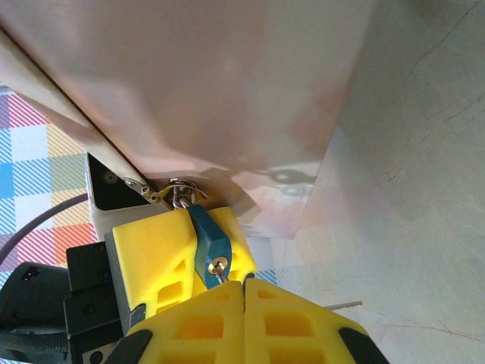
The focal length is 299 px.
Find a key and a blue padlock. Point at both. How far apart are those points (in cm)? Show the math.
Key: at (224, 274), depth ≈ 10.9 cm
Blue padlock: at (206, 241), depth ≈ 10.3 cm
Offset across the image ≈ 1.4 cm
Depth offset = 10.9 - 10.3 = 0.6 cm
Distance = √(offset across the image² + depth offset²) = √(1.4² + 0.6²) = 1.5 cm
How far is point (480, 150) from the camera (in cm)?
11.2
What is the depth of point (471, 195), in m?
0.12
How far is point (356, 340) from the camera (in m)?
0.06
